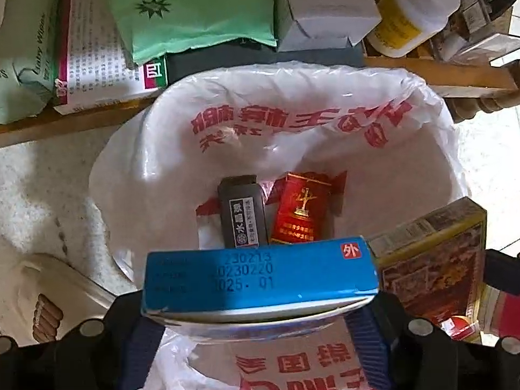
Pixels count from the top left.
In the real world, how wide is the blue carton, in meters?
Width-wise, the blue carton comes in at 0.020 metres.
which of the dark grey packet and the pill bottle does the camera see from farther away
Of the pair the dark grey packet and the pill bottle, the one farther out is the dark grey packet.
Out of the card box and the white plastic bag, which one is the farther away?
Between the card box and the white plastic bag, the greater distance from the camera belongs to the white plastic bag.
